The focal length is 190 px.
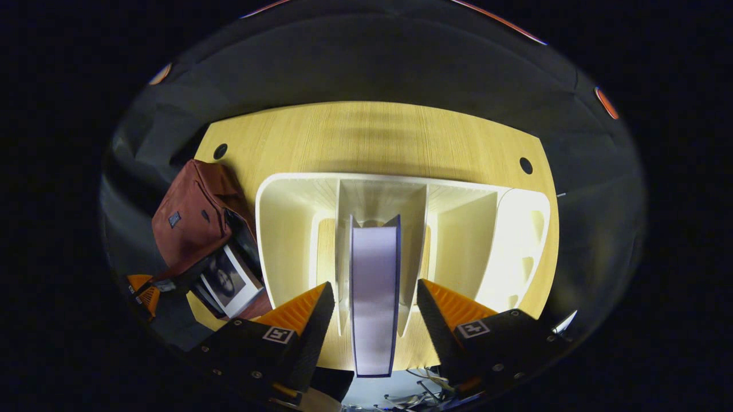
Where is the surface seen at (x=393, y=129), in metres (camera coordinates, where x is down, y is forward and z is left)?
(-0.195, 0.348, -0.053)

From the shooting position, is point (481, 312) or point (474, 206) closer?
point (481, 312)

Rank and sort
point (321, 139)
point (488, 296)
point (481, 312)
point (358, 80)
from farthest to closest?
1. point (321, 139)
2. point (358, 80)
3. point (488, 296)
4. point (481, 312)

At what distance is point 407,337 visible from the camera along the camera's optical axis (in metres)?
0.30

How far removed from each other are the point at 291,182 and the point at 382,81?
0.27 meters

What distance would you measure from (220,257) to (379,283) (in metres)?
0.33

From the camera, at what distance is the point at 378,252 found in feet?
0.37

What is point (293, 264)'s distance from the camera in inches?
9.63

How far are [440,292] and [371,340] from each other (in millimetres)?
66

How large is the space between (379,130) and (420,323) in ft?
1.53

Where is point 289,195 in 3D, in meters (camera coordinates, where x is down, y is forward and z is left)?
(-0.021, 0.205, 0.094)

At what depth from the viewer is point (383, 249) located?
0.11m

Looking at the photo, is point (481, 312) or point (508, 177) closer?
point (481, 312)

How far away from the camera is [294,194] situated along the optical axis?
205 mm

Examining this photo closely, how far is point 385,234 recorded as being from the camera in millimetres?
113

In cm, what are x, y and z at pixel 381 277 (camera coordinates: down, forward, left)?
(4.9, 11.0, -0.9)

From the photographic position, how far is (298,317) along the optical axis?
0.287 ft

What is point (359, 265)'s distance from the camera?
11.1cm

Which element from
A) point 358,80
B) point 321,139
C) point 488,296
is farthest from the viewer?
point 321,139

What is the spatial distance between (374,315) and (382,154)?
12.37 inches

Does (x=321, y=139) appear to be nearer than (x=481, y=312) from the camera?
No

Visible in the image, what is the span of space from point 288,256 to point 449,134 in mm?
412

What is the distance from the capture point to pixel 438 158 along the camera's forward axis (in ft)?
1.12
